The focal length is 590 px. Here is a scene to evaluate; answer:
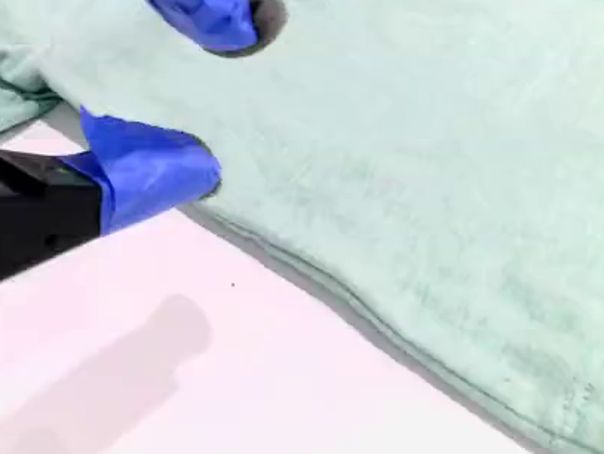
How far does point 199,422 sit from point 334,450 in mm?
47

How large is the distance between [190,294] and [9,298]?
0.077 m

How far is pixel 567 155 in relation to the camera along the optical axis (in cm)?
27.3

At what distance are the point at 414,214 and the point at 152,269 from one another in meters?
0.115

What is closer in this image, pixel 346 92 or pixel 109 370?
pixel 109 370

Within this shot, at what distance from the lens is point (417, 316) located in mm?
229

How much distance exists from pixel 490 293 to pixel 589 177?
0.077 metres

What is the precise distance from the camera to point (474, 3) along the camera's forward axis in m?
0.340

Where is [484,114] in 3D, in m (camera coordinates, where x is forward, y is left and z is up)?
(0.289, -0.088, 0.055)

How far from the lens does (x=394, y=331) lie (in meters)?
0.228

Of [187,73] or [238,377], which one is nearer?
[238,377]

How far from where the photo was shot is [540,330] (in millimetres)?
225

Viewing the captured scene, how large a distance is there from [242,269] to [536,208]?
12.7 cm

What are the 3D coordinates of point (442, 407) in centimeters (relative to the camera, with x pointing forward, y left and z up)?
(21.1, -4.8, -6.2)

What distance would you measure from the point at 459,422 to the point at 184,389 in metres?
0.096

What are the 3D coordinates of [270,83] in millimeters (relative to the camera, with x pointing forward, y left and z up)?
(306, 17, 76)

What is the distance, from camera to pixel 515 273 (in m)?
0.239

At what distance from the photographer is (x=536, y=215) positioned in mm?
254

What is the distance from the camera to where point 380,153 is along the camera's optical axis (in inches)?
10.91

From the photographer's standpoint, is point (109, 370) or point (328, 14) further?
point (328, 14)

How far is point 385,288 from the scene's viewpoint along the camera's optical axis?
9.30 inches
